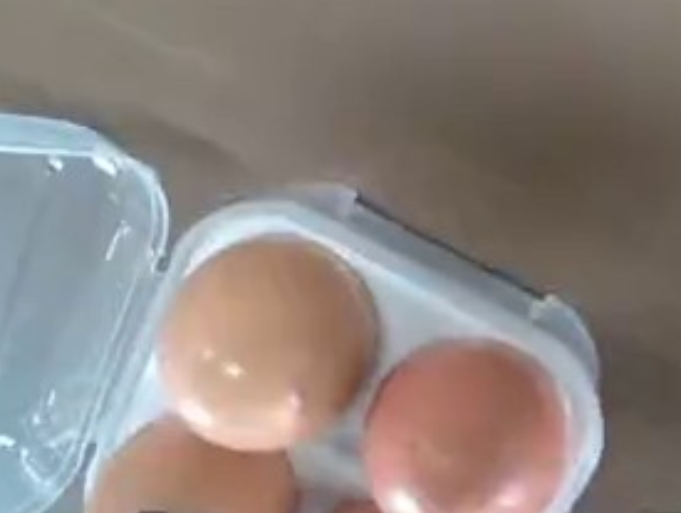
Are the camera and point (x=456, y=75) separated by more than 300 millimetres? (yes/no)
no
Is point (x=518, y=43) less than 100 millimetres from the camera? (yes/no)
no
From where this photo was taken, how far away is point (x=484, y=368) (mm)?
196
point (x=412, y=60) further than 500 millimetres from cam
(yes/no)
no
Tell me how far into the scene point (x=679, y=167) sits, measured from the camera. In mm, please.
211
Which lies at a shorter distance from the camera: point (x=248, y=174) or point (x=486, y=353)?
point (x=486, y=353)
